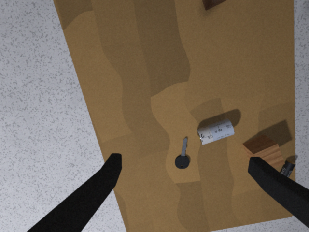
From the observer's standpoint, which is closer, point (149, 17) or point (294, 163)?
point (149, 17)

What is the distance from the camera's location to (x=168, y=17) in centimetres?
26.2

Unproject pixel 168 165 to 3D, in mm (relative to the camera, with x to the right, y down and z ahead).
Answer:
(24, 84, 324)

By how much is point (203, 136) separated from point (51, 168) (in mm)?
259

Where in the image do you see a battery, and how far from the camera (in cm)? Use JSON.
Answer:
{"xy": [215, 131], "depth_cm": 28.2}

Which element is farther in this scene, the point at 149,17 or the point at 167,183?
the point at 167,183

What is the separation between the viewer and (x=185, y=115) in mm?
300

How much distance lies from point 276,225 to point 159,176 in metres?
0.249

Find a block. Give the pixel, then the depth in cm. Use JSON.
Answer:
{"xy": [264, 150], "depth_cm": 27.8}

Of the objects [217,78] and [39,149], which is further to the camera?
[39,149]

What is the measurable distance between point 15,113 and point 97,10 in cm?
20.0

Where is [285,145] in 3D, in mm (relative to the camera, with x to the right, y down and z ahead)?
(218, 49, 317)

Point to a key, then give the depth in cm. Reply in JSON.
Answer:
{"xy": [182, 158], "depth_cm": 31.6}

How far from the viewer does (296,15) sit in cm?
26.4

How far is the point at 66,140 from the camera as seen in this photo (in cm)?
31.1

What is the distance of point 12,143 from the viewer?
311 mm

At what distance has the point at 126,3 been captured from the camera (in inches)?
10.10

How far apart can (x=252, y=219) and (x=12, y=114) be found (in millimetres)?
455

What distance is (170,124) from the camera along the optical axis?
30.4cm

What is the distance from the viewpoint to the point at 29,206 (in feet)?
1.131
